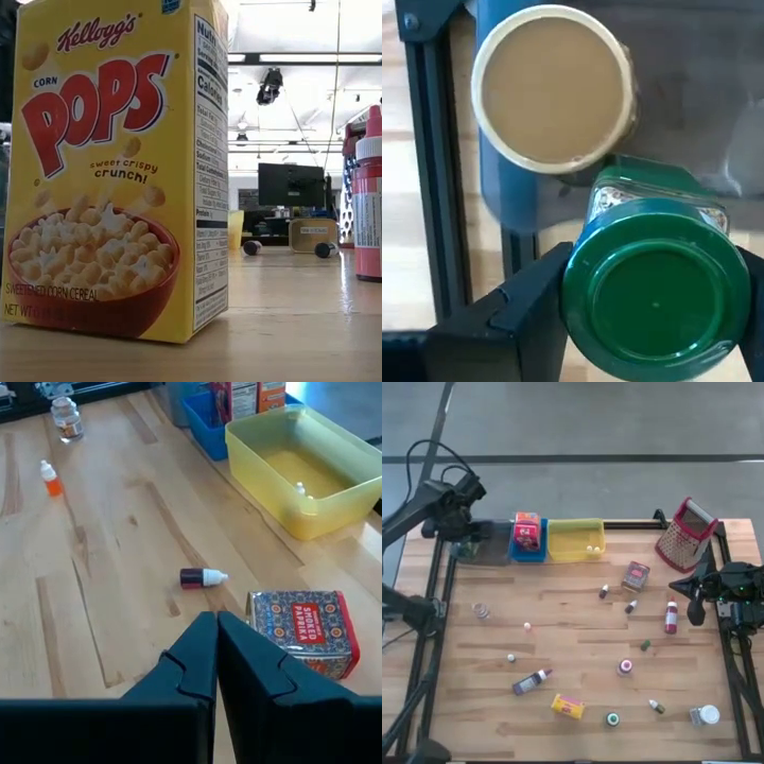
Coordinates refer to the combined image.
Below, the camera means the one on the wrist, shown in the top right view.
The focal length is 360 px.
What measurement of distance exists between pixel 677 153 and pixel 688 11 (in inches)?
3.54

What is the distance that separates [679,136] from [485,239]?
16.2cm

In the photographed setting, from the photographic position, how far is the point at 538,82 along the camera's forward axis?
5.27 inches

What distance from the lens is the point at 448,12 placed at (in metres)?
0.238

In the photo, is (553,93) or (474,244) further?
(474,244)

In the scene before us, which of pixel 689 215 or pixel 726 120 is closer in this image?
pixel 689 215

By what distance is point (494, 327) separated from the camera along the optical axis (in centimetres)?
6.1

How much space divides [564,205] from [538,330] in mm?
189

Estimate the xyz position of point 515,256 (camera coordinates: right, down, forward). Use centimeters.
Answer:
(-4.1, 4.8, 26.8)

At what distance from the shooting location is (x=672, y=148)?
0.778 ft

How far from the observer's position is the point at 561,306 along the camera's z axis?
8.5 centimetres

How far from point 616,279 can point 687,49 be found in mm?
194

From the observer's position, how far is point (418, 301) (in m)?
0.302

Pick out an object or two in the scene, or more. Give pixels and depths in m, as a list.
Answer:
- tan-lidded pot [552, 88]: 0.133 m
- green cap [657, 293]: 0.078 m

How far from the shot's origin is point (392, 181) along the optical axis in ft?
0.942

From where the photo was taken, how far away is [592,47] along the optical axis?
0.127 m

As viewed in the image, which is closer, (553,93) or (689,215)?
(689,215)

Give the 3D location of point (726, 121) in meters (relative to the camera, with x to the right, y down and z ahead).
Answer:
(0.101, -0.046, 0.227)
